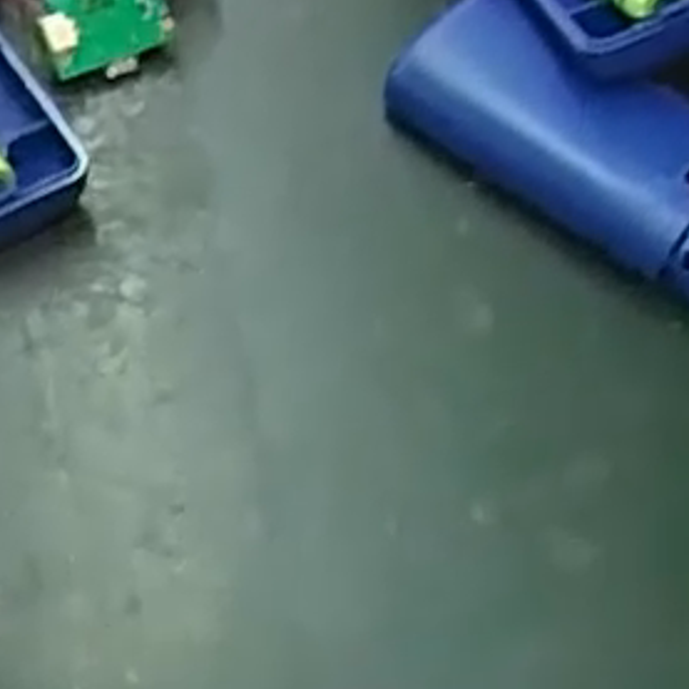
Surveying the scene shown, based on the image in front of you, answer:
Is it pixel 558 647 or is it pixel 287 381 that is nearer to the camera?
pixel 558 647

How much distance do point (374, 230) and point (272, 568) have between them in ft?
0.298

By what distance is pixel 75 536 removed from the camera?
0.304 m

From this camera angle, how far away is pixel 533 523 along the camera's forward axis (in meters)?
0.307

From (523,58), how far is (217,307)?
0.093 meters

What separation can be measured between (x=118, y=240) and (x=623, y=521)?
0.130 meters

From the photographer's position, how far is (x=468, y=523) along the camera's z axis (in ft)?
1.008

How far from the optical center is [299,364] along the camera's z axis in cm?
32.8

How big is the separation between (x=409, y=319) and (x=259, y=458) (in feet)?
0.162

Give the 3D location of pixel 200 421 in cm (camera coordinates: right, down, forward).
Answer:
(-3.1, 1.6, 31.7)

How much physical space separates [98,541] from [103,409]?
0.102 feet

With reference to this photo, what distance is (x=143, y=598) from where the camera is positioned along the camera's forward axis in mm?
298

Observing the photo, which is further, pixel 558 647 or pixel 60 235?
pixel 60 235

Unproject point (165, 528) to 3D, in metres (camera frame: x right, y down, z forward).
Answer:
(-0.037, 0.038, 0.304)

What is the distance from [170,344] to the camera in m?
0.330

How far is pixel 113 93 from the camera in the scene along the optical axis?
0.365 metres

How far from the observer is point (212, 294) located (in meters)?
0.337

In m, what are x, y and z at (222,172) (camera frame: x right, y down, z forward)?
(-0.028, -0.039, 0.353)

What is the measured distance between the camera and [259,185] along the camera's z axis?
13.89 inches

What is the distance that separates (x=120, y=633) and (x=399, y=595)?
0.056m

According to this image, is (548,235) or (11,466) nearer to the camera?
(11,466)
